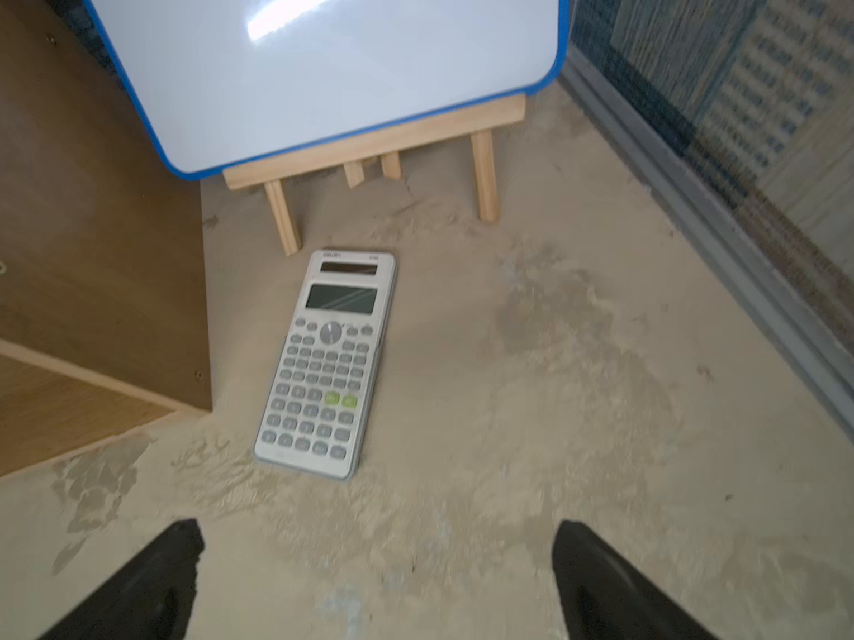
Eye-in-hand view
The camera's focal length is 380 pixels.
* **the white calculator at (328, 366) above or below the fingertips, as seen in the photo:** Above.
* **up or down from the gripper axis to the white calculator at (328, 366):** Down.
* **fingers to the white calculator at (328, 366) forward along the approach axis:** 190 mm.
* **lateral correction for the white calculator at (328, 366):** Left: 39 mm.
